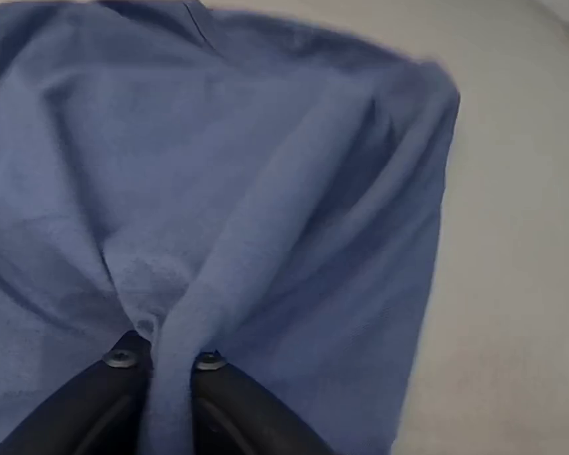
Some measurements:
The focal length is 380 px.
**What depth would a depth sensor at the camera report for the shirt at 84,154, in cm?**
~14.5 centimetres

**Tell me how far into the scene the point at 231,312 sits, measured from the camera. Give it in cm.**
~11.6 centimetres

**Please determine whether the point at 297,55 is closer to the camera than the point at 467,285. (yes/no)**
no

**Say how far the point at 416,107 is from the point at 467,285. Give it in cm.**
~12.0 centimetres

